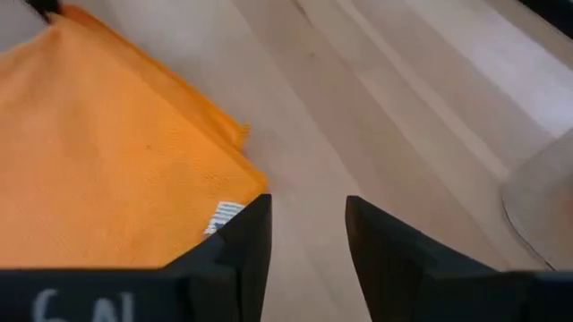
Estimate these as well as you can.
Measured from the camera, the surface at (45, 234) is 0.16 meters away.
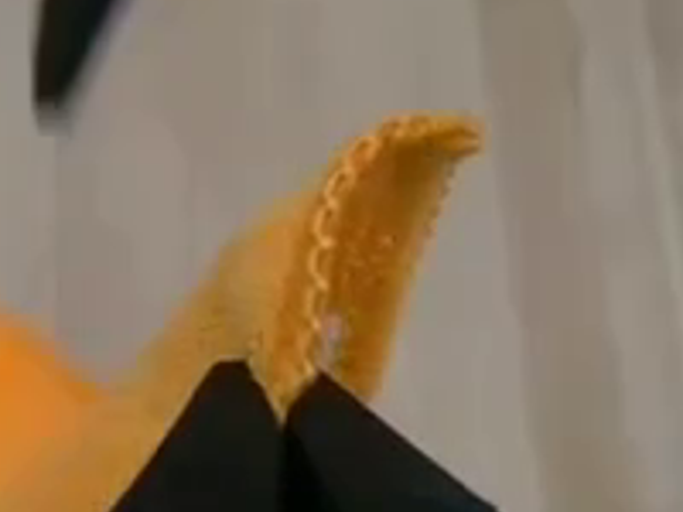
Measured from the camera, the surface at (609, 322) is 0.48 meters away.
